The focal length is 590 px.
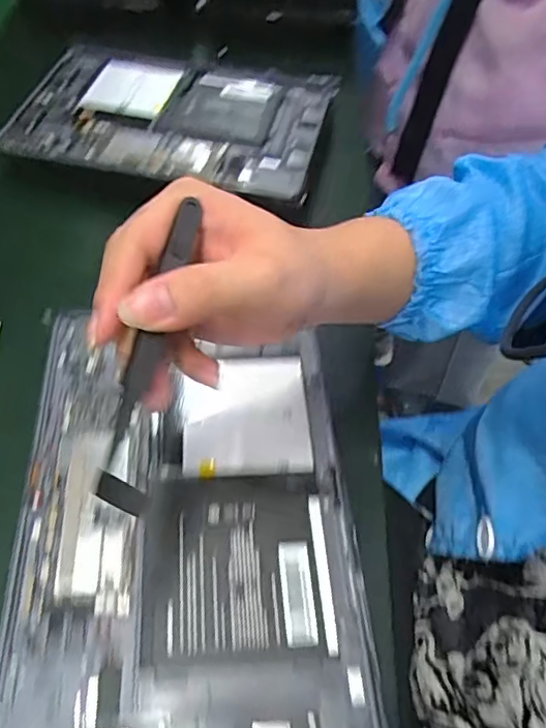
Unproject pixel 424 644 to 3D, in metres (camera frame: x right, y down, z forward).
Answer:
(0.100, 0.186, 0.388)

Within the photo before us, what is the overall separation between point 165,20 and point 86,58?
145 millimetres

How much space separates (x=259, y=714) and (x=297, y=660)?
2.8cm

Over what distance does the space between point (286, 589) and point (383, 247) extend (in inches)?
6.91

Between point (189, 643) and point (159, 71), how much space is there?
1.661 feet

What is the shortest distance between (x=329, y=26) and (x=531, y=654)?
24.51 inches

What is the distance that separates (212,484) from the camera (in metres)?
0.315

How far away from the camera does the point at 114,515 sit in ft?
0.992

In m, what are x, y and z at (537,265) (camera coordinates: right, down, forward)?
(0.150, -0.056, 0.345)

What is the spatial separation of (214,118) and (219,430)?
326 mm

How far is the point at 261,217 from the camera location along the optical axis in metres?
0.256

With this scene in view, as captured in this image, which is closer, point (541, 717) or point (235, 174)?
point (541, 717)

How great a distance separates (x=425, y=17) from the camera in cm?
61.0

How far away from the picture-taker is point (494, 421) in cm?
32.6

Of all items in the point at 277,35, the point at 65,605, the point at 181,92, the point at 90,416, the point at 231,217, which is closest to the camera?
the point at 231,217

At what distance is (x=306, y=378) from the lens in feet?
1.181

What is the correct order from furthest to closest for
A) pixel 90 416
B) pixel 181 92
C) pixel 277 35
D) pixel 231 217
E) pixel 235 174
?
pixel 277 35 > pixel 181 92 > pixel 235 174 > pixel 90 416 > pixel 231 217

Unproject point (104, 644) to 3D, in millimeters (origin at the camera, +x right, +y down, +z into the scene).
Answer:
(-77, 129, 264)

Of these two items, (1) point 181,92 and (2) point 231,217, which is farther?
(1) point 181,92

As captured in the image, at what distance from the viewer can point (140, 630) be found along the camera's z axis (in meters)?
0.269

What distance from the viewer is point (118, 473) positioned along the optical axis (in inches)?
12.42

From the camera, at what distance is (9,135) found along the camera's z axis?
497 mm

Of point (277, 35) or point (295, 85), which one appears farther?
point (277, 35)
